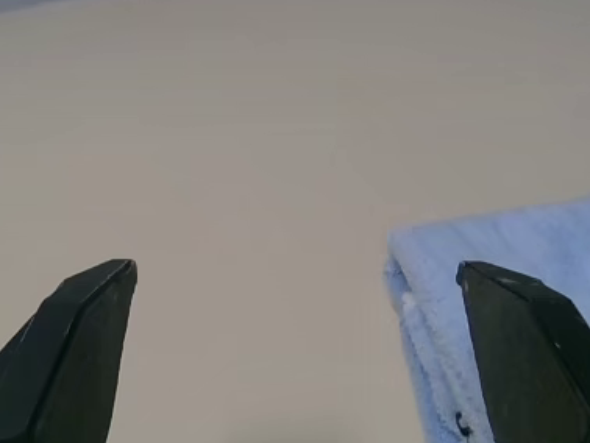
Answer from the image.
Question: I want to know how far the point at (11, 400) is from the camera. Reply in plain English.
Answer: The distance between the lens and the point at (11, 400) is 8 cm.

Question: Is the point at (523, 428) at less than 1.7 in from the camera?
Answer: no

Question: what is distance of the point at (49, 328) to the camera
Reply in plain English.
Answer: From the viewpoint of this photo, the point at (49, 328) is 9 cm away.

